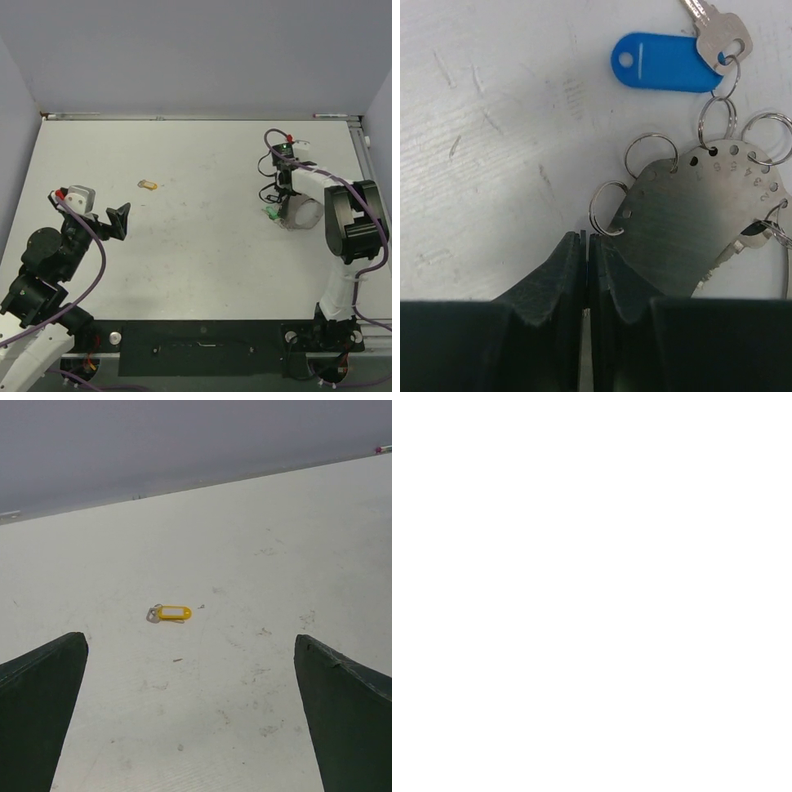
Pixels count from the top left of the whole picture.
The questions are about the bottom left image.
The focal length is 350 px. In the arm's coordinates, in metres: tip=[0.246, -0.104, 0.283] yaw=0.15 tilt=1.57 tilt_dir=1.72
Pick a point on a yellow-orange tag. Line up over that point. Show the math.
Yellow-orange tag: pixel (172, 612)
Where the gripper would land: (192, 785)
Error right in the picture ≈ -0.035 m
Error up in the picture ≈ 0.220 m
Picture right, in the arm's axes = (cos(yaw), sin(yaw)) = (cos(0.15), sin(0.15)) = (0.989, 0.149)
Picture up, in the arm's axes = (-sin(yaw), cos(yaw)) = (-0.149, 0.989)
Move = error right * picture right + error up * picture up = -0.035 * (0.989, 0.149) + 0.220 * (-0.149, 0.989) = (-0.067, 0.212) m
Goal = tip + move = (0.246, -0.104) + (-0.067, 0.212) = (0.179, 0.108) m
Distance to move = sqrt((-0.067)^2 + 0.212^2) = 0.222 m
Lined up before moving (within 0.02 m)? 0.222 >= 0.02, so no
